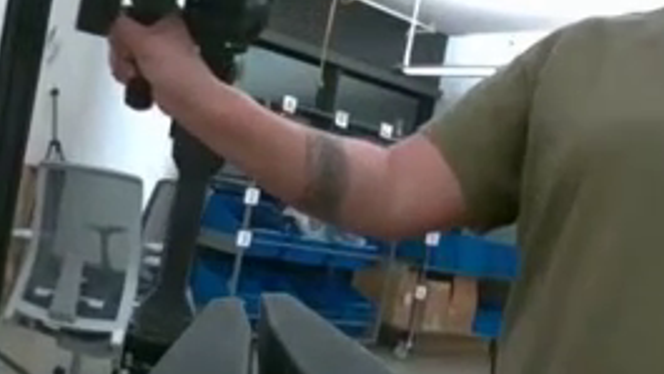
How far does the camera sit from the spot at pixel column 587, row 194? Reply in plain English. -> The camera is 67.1cm from the spot at pixel column 587, row 194.
is the spot at pixel column 56, row 242 nearer to camera compared to the spot at pixel column 359, row 84
True or false? -> True
The spot at pixel column 447, row 169 or the spot at pixel column 347, row 299: which one is farther away from the camera? Reply in plain English. -> The spot at pixel column 347, row 299, I'd say.
i need the depth for the spot at pixel column 625, row 104
Reply in plain English. -> It's 67.7cm away.
I want to know how far the spot at pixel column 650, row 74 is from the camera. Reply in plain English. -> Close to 68.6cm.
What distance separates the spot at pixel column 650, row 74 from the spot at pixel column 447, row 169? Reply in plain English. -> I get 18.4cm.
Give an estimate of the distance between the spot at pixel column 587, row 194 and the spot at pixel column 347, row 299. Reply in plain English. -> The distance is about 496.3cm.
distance from the spot at pixel column 56, row 242 to the spot at pixel column 359, row 84? Reply in plain English. -> roughly 308.6cm
